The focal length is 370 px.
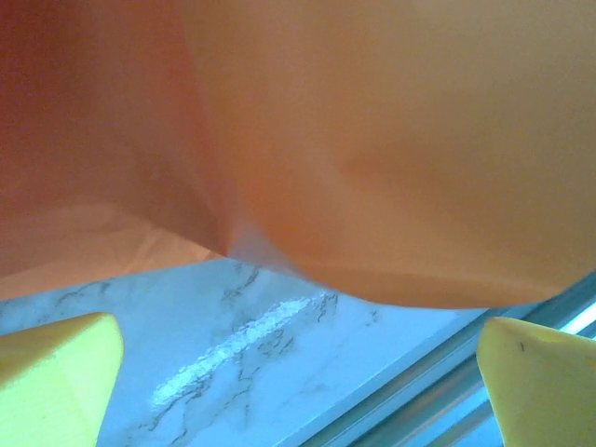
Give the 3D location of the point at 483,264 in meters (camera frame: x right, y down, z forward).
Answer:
(0.086, 0.019, 0.167)

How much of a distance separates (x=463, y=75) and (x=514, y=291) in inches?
4.04

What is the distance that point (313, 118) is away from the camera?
0.148 metres

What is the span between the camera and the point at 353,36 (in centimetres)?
14.9

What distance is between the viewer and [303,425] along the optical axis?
166mm

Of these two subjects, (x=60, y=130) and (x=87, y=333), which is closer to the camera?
(x=87, y=333)

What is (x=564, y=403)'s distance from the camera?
0.217ft

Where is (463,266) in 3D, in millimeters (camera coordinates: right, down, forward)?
(75, 20, 164)

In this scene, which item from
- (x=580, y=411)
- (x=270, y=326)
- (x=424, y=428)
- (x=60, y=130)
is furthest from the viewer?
(x=424, y=428)

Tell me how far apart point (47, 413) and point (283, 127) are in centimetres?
11.5

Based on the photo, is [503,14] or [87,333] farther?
[503,14]

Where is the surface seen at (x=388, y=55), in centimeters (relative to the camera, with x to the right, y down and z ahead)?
(3.9, -7.0, 15.3)

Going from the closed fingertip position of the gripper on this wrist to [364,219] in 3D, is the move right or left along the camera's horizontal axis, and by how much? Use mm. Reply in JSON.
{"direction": "right", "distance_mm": 28}

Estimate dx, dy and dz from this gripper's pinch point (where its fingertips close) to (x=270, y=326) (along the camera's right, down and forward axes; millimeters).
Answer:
(-12, 15, 62)

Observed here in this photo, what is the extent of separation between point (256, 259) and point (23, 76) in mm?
107

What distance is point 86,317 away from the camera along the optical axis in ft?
0.286

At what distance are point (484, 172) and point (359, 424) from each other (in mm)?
132

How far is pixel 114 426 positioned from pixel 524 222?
204 mm

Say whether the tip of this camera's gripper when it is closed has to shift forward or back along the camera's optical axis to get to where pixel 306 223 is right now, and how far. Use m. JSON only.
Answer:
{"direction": "forward", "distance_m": 0.055}

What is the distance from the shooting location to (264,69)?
14.2 cm

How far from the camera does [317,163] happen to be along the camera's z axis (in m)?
0.149

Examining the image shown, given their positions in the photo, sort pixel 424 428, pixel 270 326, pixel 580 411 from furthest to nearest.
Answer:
1. pixel 424 428
2. pixel 270 326
3. pixel 580 411

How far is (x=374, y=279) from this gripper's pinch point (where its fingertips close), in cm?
7.1

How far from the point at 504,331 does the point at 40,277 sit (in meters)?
0.155

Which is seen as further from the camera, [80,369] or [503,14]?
[503,14]

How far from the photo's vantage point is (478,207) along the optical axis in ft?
0.545

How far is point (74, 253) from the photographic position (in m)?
0.139
